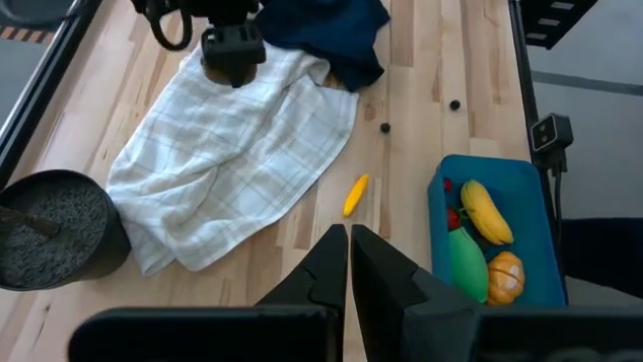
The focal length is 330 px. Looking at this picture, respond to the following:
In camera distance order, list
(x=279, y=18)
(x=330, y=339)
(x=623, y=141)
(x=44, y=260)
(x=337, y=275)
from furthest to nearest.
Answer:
(x=623, y=141)
(x=279, y=18)
(x=44, y=260)
(x=337, y=275)
(x=330, y=339)

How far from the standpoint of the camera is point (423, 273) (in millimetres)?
71

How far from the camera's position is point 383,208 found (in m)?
0.452

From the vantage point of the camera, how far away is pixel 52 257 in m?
0.322

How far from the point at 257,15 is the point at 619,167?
183.5cm

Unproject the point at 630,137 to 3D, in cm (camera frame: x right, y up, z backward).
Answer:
(153.1, 21.6, -160.3)

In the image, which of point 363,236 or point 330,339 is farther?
point 363,236

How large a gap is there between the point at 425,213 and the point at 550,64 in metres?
1.836

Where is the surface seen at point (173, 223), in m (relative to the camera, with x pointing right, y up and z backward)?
(-0.167, -0.048, -0.371)

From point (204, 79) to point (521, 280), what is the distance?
1.646 feet

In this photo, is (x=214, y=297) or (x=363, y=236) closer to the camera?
(x=363, y=236)

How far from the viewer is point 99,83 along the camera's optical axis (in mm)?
502

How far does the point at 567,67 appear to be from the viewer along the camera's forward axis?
1.761 meters

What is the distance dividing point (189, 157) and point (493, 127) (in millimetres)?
456

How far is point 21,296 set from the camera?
382mm

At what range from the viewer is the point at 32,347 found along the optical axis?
1.190ft

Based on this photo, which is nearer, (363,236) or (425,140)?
(363,236)

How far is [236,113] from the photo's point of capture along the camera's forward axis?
47.2 centimetres

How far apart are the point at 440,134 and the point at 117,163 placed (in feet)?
1.506

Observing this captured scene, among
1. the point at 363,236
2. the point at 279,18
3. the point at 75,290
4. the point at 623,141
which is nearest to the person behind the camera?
the point at 363,236

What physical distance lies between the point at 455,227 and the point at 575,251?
405mm

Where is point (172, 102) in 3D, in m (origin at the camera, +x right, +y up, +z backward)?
(-0.206, 0.108, -0.456)

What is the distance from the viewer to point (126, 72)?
0.513m
